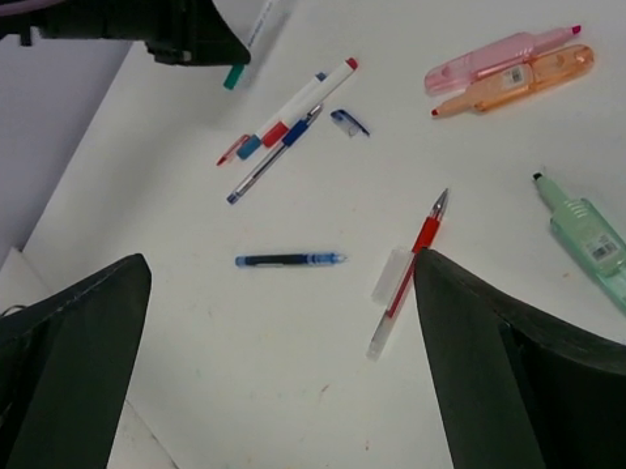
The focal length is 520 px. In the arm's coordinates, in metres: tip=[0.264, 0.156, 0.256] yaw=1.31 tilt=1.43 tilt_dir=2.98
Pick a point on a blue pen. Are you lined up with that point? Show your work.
Blue pen: pixel (303, 124)
Where the gripper would land if lowered vertically: (522, 380)
Gap right in the picture ≈ -0.147 m
Gap up in the picture ≈ 0.252 m
Picture right, in the arm's axes = (cos(yaw), sin(yaw)) = (cos(1.31), sin(1.31)) = (0.258, 0.966)
Picture up, in the arm's axes = (-sin(yaw), cos(yaw)) = (-0.966, 0.258)
Move = gap right × picture right + gap up × picture up = -0.147 × (0.258, 0.966) + 0.252 × (-0.966, 0.258) = (-0.281, -0.077) m
New position = tip + move = (0.264, 0.156) + (-0.281, -0.077) = (-0.017, 0.079) m
Length of the move = √((-0.281)² + (-0.077)²) = 0.291 m
Lined up (within 0.02 m)? 0.291 ≥ 0.02, so no
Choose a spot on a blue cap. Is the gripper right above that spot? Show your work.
Blue cap: pixel (254, 141)
Where the gripper would land if lowered vertically: (522, 380)
Gap right in the picture ≈ -0.210 m
Gap up in the picture ≈ 0.260 m
Picture right, in the arm's axes = (cos(yaw), sin(yaw)) = (cos(1.31), sin(1.31)) = (0.258, 0.966)
Picture up, in the arm's axes = (-sin(yaw), cos(yaw)) = (-0.966, 0.258)
Move = gap right × picture right + gap up × picture up = -0.210 × (0.258, 0.966) + 0.260 × (-0.966, 0.258) = (-0.305, -0.136) m
New position = tip + move = (0.264, 0.156) + (-0.305, -0.136) = (-0.041, 0.020) m
Length of the move = √((-0.305)² + (-0.136)²) = 0.334 m
Lined up (within 0.02 m)? 0.334 ≥ 0.02, so no
